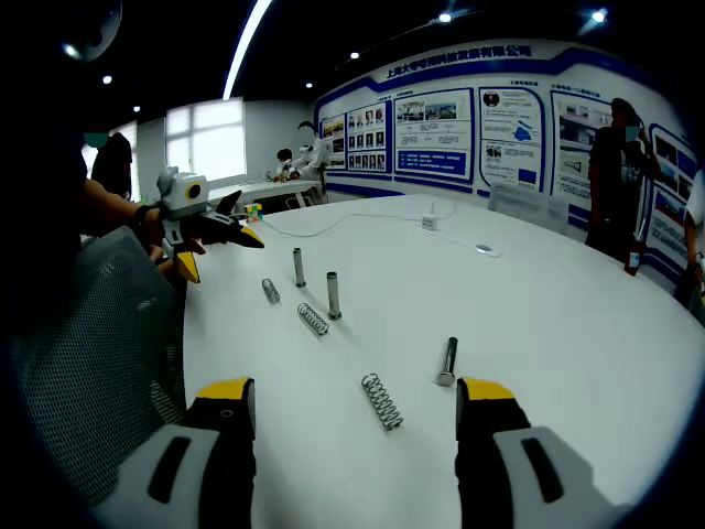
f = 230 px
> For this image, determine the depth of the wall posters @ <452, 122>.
~1.91 meters
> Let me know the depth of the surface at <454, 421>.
~0.14 meters
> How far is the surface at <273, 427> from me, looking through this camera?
~0.14 meters
